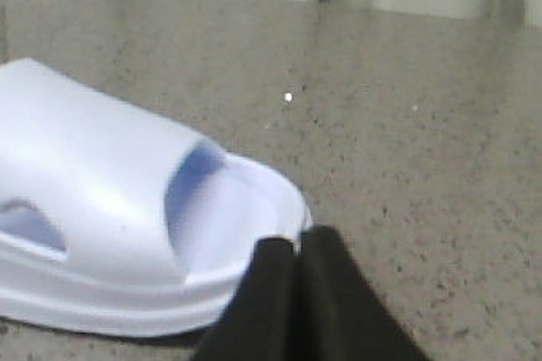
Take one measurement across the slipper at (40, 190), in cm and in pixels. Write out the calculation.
Physical size ≈ 9.0 cm
Edges: (11, 316), (67, 77)
Apparent size = sqrt((67 - 11)^2 + (316 - 77)^2) = 245 px
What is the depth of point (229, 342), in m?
0.083
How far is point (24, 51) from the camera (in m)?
0.475
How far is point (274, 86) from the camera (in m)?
0.459
